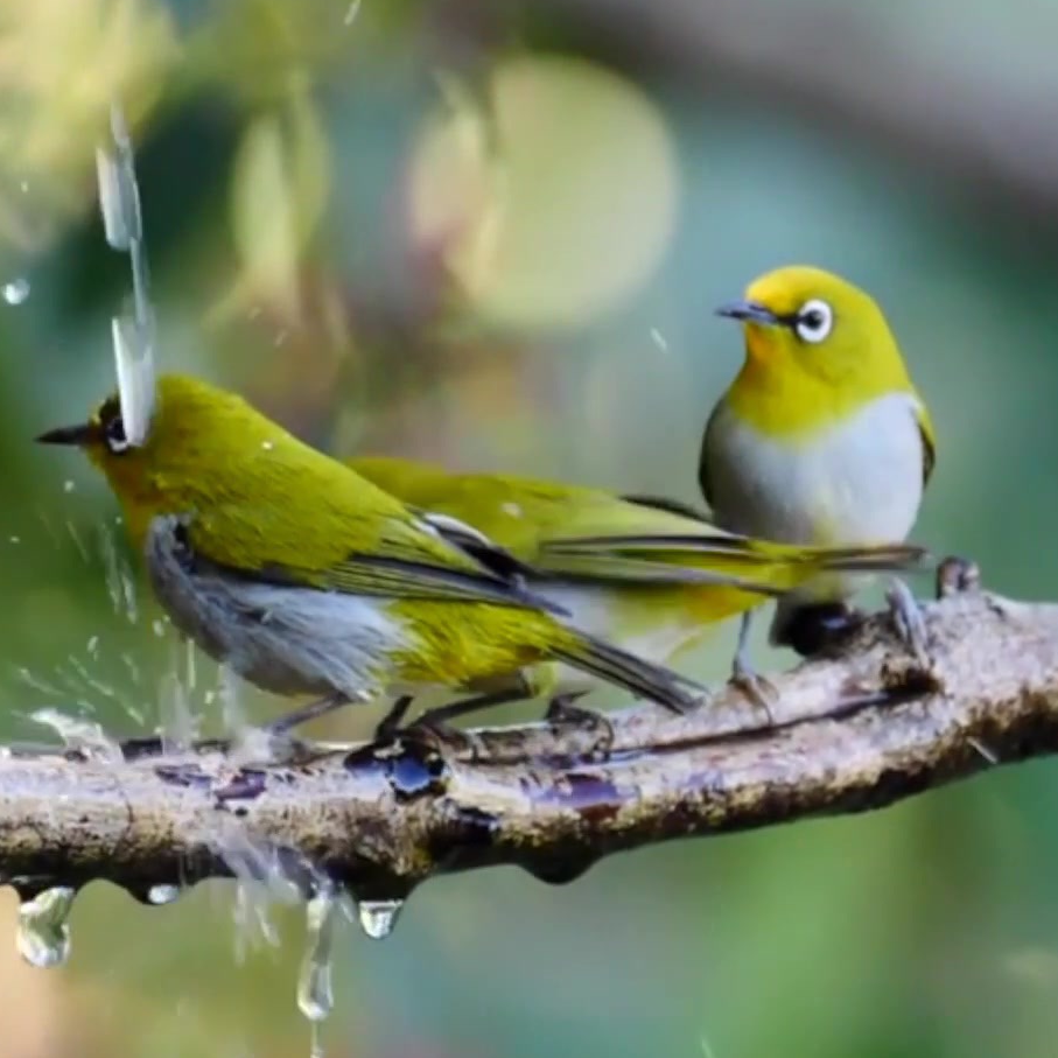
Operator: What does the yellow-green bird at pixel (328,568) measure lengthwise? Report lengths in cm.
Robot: 10.3
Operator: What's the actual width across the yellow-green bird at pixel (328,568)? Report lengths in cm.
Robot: 3.8
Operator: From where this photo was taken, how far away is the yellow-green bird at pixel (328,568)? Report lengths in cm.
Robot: 52.9
